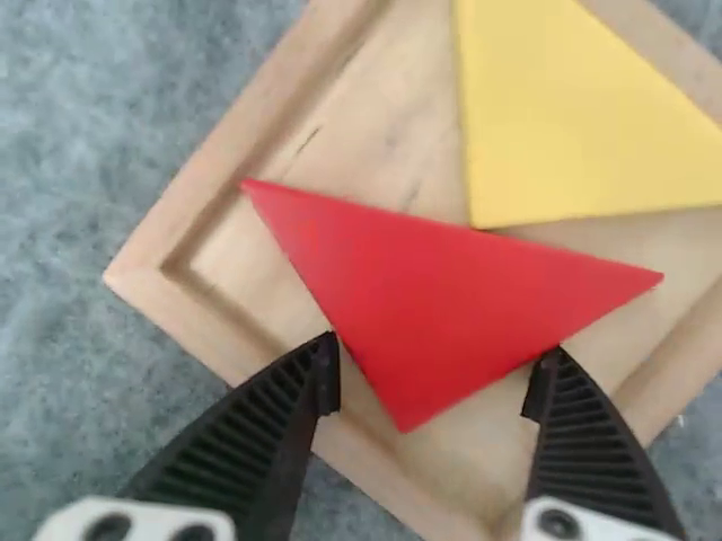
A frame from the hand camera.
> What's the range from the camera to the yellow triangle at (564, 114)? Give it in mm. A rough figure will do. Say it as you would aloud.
One hundred ten millimetres
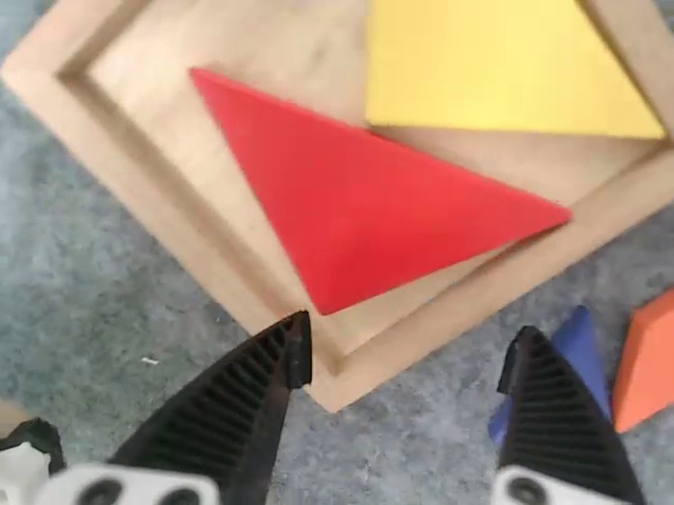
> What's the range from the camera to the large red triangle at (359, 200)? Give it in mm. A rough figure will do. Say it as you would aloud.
One hundred sixteen millimetres
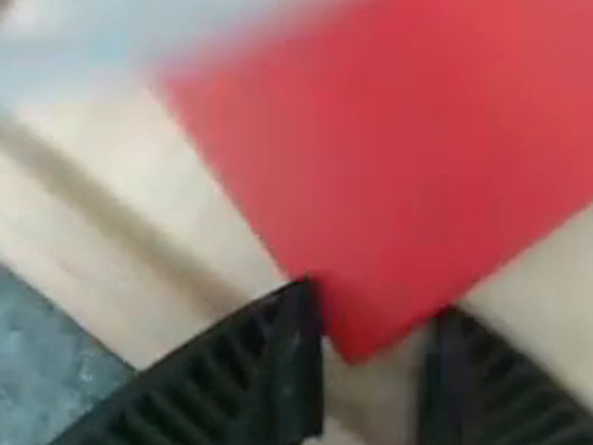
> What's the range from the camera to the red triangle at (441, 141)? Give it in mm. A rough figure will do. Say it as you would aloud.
One hundred sixteen millimetres
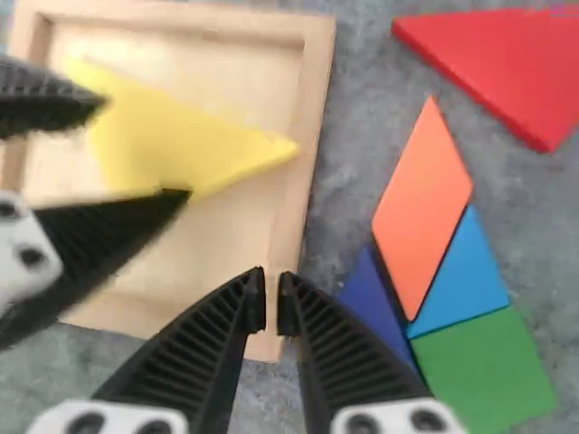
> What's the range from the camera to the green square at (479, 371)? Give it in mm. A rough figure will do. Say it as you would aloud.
One hundred twenty-nine millimetres
